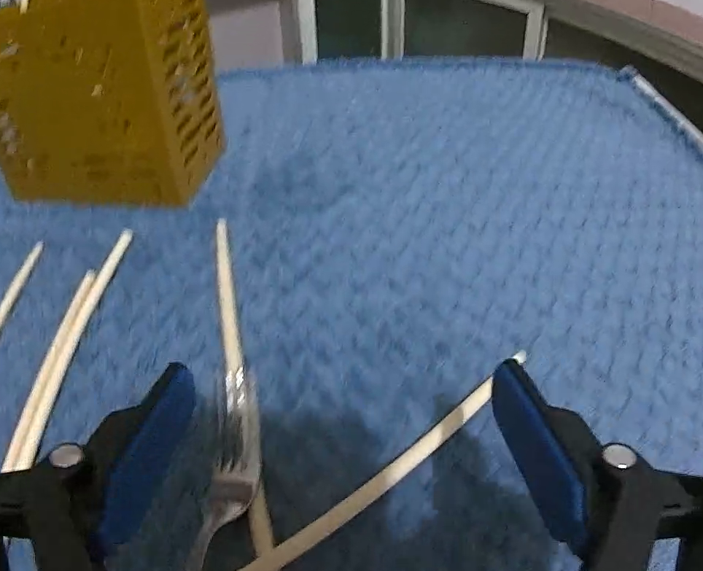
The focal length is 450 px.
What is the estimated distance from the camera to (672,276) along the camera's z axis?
0.196 meters

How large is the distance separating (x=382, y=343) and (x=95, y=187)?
0.627 ft

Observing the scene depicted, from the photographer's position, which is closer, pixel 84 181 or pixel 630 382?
pixel 630 382

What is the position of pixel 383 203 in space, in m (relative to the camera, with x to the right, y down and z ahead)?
(0.017, -0.043, 0.237)

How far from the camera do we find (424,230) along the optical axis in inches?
8.73

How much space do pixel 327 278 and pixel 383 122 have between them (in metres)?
0.153

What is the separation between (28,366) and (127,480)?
13.7cm

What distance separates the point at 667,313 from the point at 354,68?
1.061ft

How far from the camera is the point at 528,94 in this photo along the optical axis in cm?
34.0

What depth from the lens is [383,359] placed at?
0.563 ft

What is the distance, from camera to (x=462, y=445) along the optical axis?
0.146m

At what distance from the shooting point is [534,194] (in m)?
0.243

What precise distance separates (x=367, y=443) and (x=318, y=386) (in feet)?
0.096

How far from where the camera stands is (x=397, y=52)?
126.1 centimetres

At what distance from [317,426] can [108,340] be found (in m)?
0.099

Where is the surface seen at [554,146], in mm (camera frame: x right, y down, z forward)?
(143, -95, 281)

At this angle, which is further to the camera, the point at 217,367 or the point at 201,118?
the point at 201,118

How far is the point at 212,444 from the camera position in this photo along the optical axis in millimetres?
146

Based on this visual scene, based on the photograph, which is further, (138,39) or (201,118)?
(201,118)

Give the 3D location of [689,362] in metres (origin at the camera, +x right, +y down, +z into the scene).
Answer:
(0.153, 0.039, 0.160)

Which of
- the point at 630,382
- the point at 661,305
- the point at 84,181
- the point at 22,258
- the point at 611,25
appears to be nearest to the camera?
the point at 630,382

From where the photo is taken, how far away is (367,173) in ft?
0.842

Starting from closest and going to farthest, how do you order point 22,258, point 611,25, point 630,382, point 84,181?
point 630,382 → point 22,258 → point 84,181 → point 611,25
